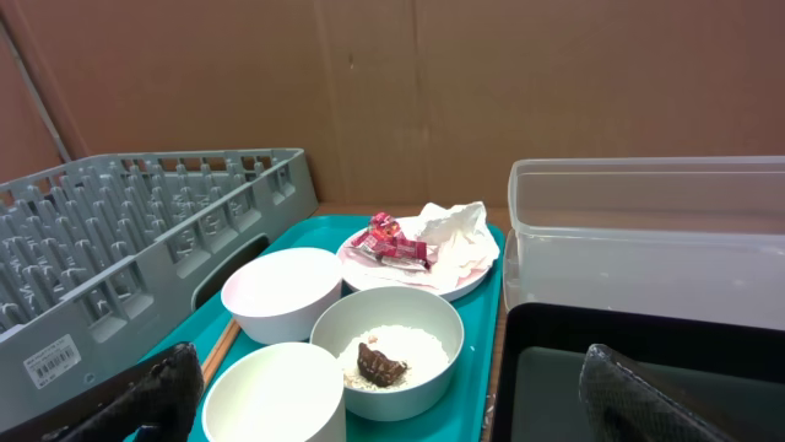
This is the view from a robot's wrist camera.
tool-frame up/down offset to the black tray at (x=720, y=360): Down 14.8 centimeters.
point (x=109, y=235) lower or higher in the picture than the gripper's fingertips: Higher.
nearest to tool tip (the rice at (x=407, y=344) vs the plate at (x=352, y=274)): The rice.
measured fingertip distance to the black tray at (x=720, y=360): 32.8 centimeters.
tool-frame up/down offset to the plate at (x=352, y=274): Down 18.3 centimeters.
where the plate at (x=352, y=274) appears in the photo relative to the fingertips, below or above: Above.
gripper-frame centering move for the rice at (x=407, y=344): Right 1.5 centimeters, down 17.0 centimeters.
